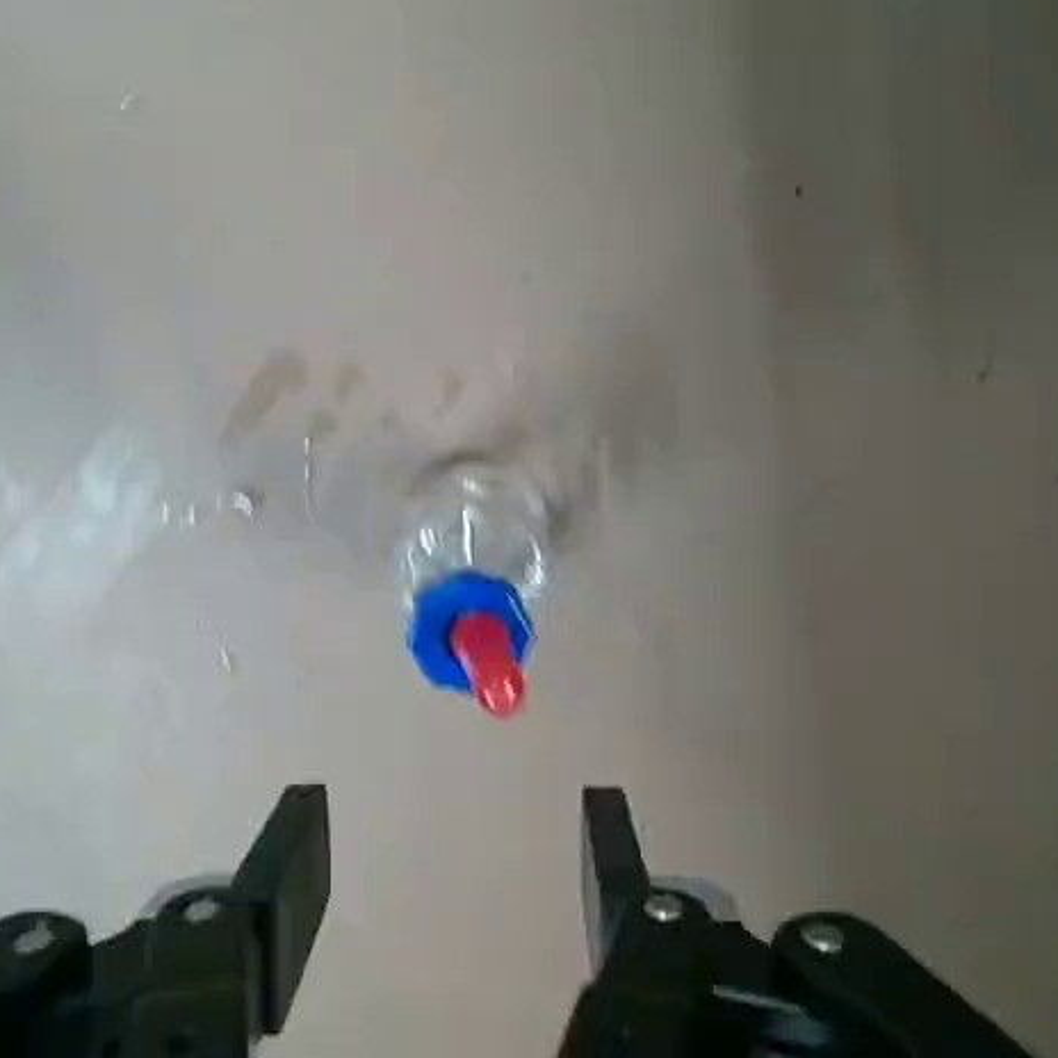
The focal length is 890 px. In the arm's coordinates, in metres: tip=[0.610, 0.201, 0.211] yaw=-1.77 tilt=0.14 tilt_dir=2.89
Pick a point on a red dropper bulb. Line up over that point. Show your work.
Red dropper bulb: at (482, 641)
Spot straight below the gripper: (479, 631)
Offset right in the picture ≈ 0.001 m
Offset up in the picture ≈ -0.002 m
Picture right, in the arm's axes = (cos(yaw), sin(yaw)) = (cos(-1.77), sin(-1.77)) = (-0.198, -0.980)
Picture up, in the arm's axes = (-sin(yaw), cos(yaw)) = (0.980, -0.198)
Move = offset right × picture right + offset up × picture up = 0.001 × (-0.198, -0.980) + (-0.002) × (0.980, -0.198) = (-0.002, -0.001) m
New position = tip + move = (0.610, 0.201) + (-0.002, -0.001) = (0.608, 0.200) m
Length of the move = √((-0.002)² + (-0.001)²) = 0.002 m
Lined up before moving (within 0.02 m)? 0.002 < 0.02, so yes
